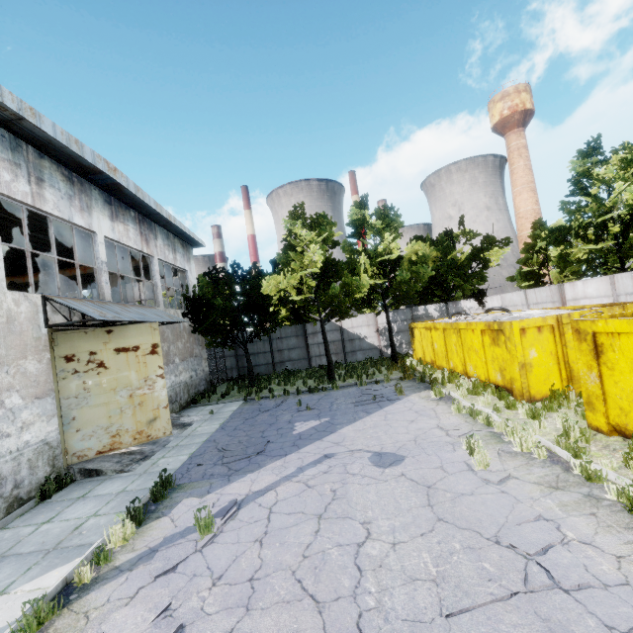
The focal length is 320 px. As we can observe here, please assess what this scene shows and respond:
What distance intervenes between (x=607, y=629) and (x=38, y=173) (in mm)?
14982

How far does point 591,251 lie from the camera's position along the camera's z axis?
1711 cm

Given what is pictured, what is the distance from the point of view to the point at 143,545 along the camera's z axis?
18.2 ft

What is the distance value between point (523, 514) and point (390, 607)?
8.68ft

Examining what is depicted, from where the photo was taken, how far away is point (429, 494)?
5.86 metres

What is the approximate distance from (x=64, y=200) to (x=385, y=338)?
21249 mm

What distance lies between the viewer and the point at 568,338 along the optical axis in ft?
32.7

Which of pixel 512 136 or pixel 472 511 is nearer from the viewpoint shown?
pixel 472 511

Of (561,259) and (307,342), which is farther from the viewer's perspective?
(307,342)

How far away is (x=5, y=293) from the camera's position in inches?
316

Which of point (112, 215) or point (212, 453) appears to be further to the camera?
point (112, 215)

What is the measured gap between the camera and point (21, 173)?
899cm

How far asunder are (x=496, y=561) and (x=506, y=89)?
79.6m

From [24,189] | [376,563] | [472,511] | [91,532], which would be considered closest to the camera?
[376,563]

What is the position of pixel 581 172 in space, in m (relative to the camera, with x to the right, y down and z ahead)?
(14.20, -7.72, 16.98)

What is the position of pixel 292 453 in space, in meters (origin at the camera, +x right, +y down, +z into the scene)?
(-0.67, 3.77, 8.70)

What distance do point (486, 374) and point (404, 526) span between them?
875 centimetres

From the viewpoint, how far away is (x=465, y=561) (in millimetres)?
4207

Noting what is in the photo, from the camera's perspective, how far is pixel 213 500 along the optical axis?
6.75m

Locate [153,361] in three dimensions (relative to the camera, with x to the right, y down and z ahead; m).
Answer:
(-5.45, 1.51, 10.61)

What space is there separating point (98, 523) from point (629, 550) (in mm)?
8894

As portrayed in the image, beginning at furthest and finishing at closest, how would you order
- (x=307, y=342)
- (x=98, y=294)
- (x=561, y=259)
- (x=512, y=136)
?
(x=512, y=136), (x=307, y=342), (x=561, y=259), (x=98, y=294)

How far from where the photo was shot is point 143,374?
34.1ft
